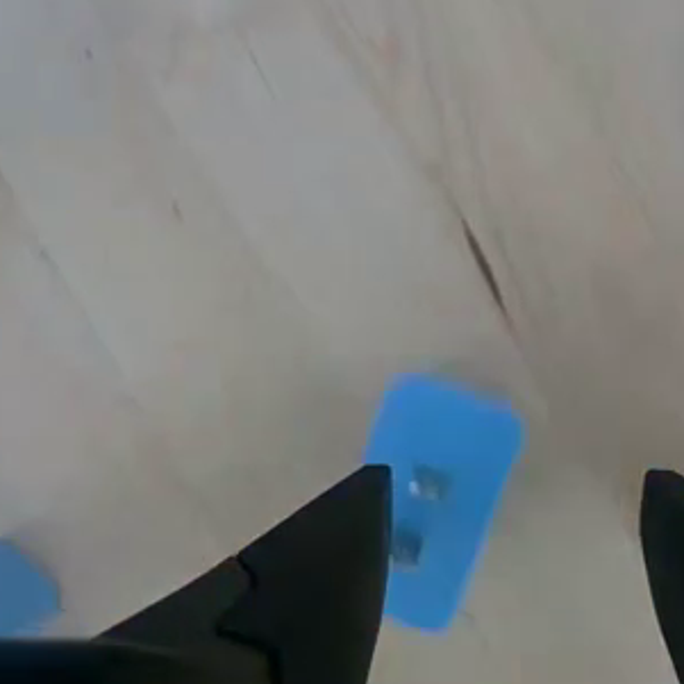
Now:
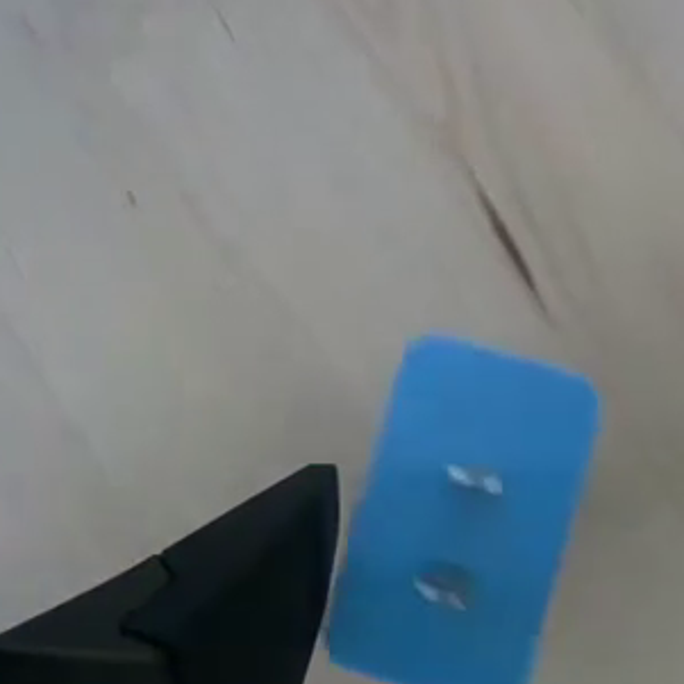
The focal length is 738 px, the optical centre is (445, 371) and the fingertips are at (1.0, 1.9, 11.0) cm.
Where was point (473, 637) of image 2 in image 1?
[423, 584]
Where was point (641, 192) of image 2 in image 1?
[593, 226]
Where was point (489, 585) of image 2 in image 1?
[433, 548]
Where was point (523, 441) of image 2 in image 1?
[469, 451]
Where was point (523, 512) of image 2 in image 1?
[463, 503]
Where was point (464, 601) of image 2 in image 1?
[422, 558]
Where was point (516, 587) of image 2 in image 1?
[453, 550]
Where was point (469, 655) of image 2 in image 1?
[419, 596]
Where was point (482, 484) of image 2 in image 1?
[427, 496]
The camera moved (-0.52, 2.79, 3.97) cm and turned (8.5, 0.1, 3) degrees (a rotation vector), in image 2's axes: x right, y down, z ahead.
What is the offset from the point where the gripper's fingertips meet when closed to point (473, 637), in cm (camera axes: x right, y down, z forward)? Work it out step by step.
Match in image 1: (423, 584)
Lens distortion: small
Without the rotation = (423, 584) rotated by (-8.5, -0.1, -3) degrees = (435, 710)
Parallax in y = 710 - 637 = 73 px
Pixels from centre = 710 - 371 = 339 px
Depth = (focal length * move down - pixels from centre * move ahead) / parallax = (738 * 2.79 - 339 * 3.97) / 73 = (2059.02 - 1345.83) / 73 = 713.19 / 73 = 9.8 cm
Right of the camera = (x - centre x) * depth / focal length = (473 - 445) * 9.8 / 738 = 0.4 cm
Down from the camera = (y - centre y) * depth / focal length = (637 - 371) * 9.8 / 738 = 3.5 cm
Offset = (right, down, depth) - fingertips = (0.4, 3.5, 9.8) - (1.0, 1.9, 11.0) = (-0.6, 1.6, -1.2) cm
Between the fingers? maybe
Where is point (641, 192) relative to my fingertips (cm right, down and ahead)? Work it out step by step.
Match in image 1: (593, 226)
Lens distortion: small
Without the rotation = (593, 226) rotated by (-8.5, -0.1, -3) degrees = (584, 330)
Parallax in y = 330 - 192 = 138 px
Pixels from centre = 330 - 371 = -41 px
Depth = (focal length * move down - pixels from centre * move ahead) / parallax = (738 * 2.79 - (-41) * 3.97) / 138 = (2059.02 - (-162.77)) / 138 = 2221.79 / 138 = 16.1 cm
Right of the camera = (x - centre x) * depth / focal length = (641 - 445) * 16.1 / 738 = 4.3 cm
Down from the camera = (y - centre y) * depth / focal length = (192 - 371) * 16.1 / 738 = -3.9 cm
Offset = (right, down, depth) - fingertips = (4.3, -3.9, 16.1) - (1.0, 1.9, 11.0) = (3.3, -5.8, 5.1) cm
Between the fingers? no
